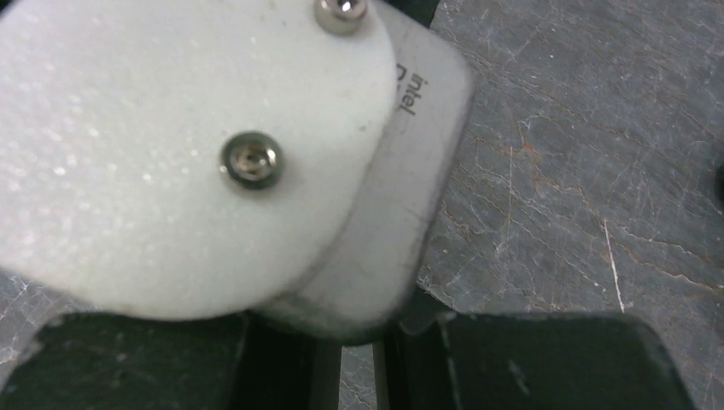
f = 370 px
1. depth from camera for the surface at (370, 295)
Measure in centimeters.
3.8 cm.
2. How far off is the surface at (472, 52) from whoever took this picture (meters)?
0.293 m.
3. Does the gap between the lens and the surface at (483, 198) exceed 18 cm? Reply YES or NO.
YES.
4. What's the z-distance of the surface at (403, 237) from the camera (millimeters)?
41 mm.
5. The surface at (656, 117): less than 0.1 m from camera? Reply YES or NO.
NO.
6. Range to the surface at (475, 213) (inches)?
10.4 in.
